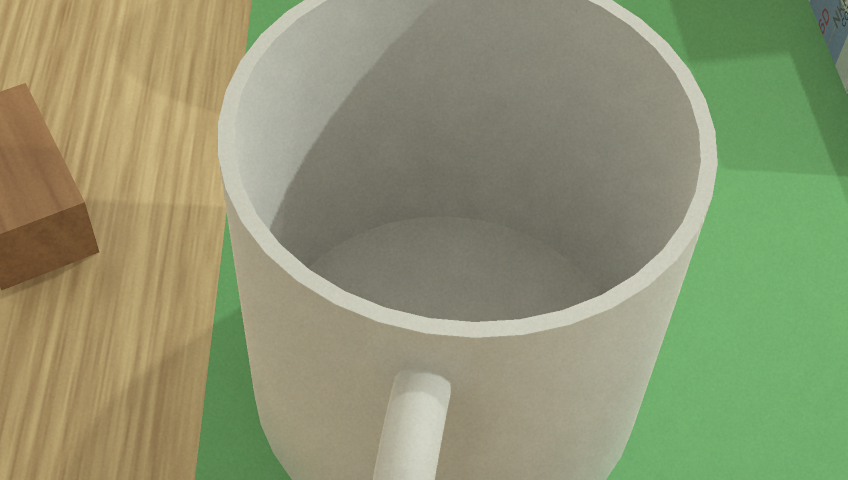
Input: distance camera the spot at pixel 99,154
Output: ~13.3 inches
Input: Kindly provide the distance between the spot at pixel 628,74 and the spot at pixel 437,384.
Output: ~3.3 inches
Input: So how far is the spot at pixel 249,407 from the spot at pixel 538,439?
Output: ~3.3 inches
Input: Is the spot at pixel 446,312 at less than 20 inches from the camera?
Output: yes
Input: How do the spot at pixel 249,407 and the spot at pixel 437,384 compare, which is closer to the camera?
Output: the spot at pixel 437,384
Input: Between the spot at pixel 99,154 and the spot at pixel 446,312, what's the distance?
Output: ~4.1 inches
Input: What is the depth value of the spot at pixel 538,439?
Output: ~9.4 inches
